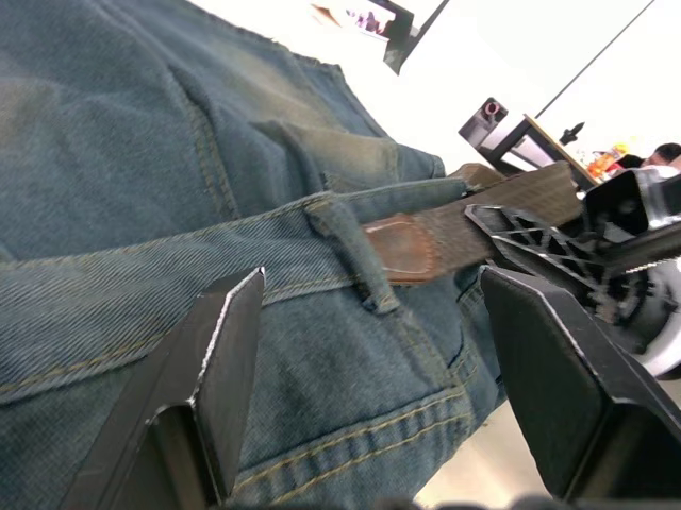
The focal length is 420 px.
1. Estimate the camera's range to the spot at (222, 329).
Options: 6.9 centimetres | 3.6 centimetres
6.9 centimetres
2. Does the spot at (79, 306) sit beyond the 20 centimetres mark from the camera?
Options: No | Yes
No
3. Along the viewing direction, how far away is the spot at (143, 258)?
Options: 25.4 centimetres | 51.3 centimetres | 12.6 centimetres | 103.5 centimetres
12.6 centimetres
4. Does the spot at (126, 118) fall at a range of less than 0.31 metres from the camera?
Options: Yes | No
Yes
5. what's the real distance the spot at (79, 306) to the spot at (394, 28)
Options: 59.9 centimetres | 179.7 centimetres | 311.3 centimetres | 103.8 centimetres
103.8 centimetres
